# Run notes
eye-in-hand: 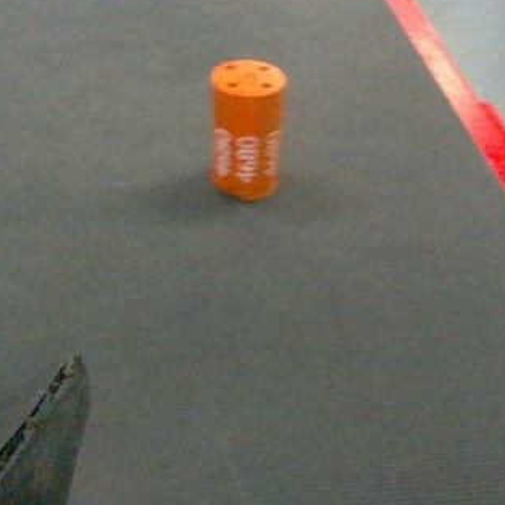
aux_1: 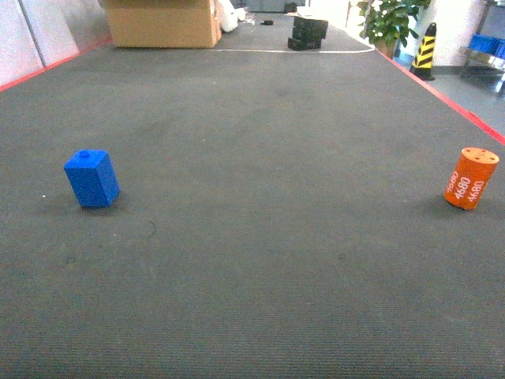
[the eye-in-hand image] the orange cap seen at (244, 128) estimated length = 3.5 inches
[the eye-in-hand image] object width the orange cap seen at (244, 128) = 1.7 inches
